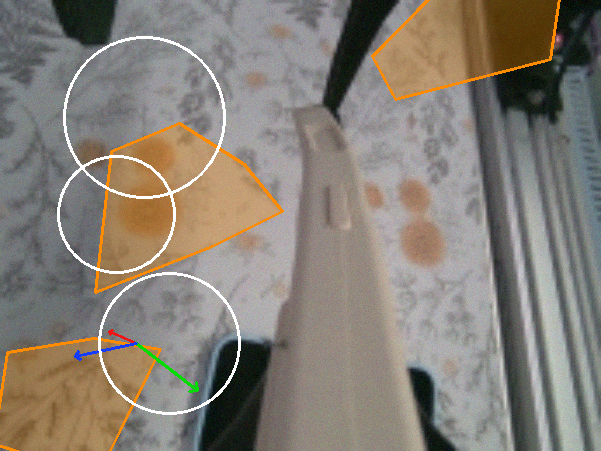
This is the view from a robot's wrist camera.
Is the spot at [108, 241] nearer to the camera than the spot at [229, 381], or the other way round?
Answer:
spot at [229, 381]
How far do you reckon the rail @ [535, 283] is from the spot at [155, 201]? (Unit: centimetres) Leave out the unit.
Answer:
30.6
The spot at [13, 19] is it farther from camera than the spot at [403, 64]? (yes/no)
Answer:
No.
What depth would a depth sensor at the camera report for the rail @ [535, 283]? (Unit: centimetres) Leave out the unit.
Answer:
32.9
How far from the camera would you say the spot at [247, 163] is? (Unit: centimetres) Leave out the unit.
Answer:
30.6
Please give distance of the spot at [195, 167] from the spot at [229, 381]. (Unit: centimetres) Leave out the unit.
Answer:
23.7
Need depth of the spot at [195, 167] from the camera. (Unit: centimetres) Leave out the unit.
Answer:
29.5
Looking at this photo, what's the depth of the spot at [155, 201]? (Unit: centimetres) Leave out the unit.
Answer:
28.0
